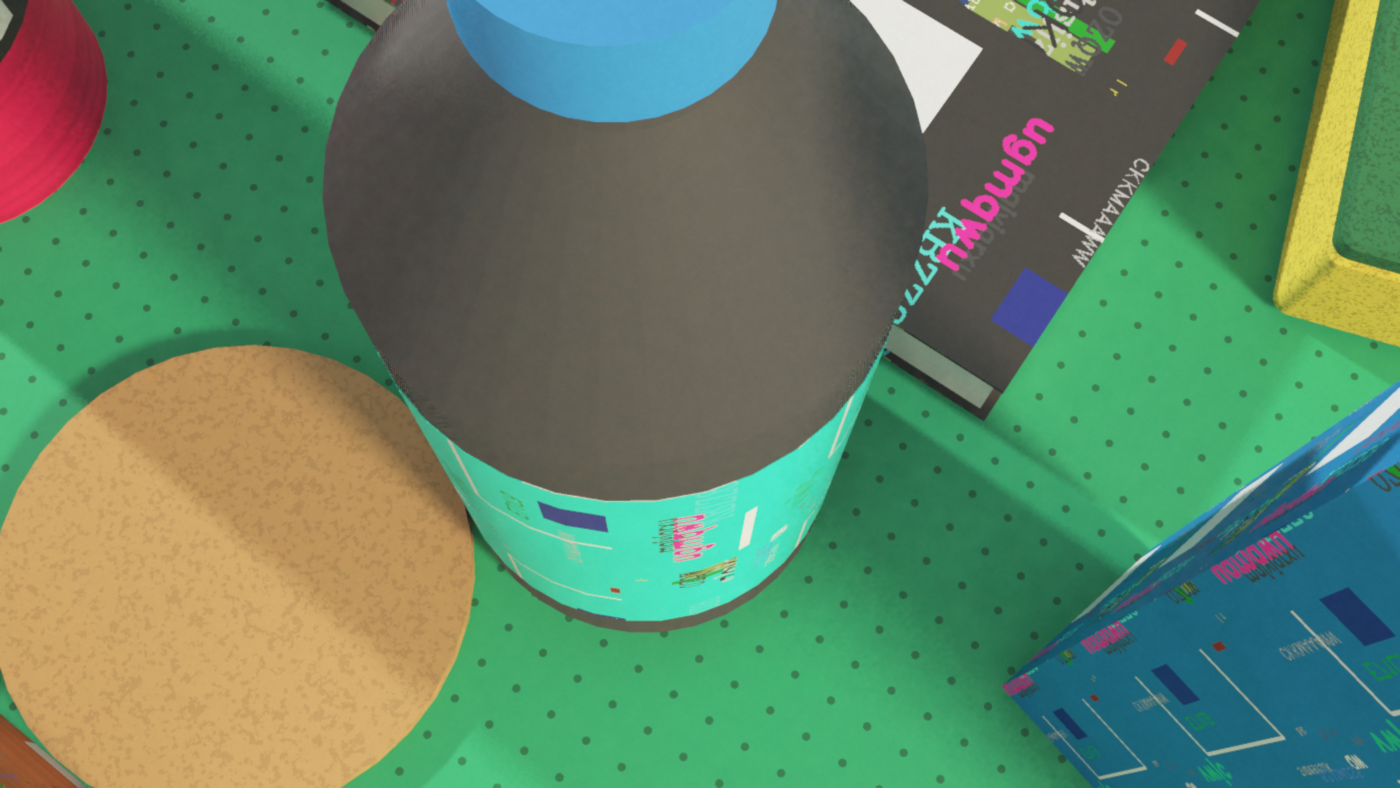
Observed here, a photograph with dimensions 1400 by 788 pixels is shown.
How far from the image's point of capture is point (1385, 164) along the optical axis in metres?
0.279

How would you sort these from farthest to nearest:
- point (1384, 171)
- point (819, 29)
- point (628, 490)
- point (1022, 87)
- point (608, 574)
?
point (1022, 87), point (1384, 171), point (608, 574), point (628, 490), point (819, 29)

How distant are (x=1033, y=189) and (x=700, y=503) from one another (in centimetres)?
13.2

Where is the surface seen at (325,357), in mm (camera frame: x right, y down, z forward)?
(-72, -7, 298)

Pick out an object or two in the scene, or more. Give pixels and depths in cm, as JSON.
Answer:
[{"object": "coaster", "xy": [233, 576], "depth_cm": 28.6}]

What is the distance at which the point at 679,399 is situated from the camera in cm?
16.3

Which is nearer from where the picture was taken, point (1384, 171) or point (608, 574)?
point (608, 574)

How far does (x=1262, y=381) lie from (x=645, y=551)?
0.150 meters

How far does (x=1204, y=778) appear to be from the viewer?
22.5cm

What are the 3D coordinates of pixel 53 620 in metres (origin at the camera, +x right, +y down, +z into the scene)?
(-0.118, 0.041, 0.283)

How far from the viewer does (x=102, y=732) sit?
277 millimetres

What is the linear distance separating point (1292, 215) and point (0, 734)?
26.0 cm

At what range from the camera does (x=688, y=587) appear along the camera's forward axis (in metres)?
0.247

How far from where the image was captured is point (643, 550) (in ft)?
0.701

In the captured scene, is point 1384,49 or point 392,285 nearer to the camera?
point 392,285

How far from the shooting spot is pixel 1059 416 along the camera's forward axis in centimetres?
30.1

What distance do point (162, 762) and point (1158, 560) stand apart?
0.576ft

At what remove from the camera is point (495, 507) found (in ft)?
0.699
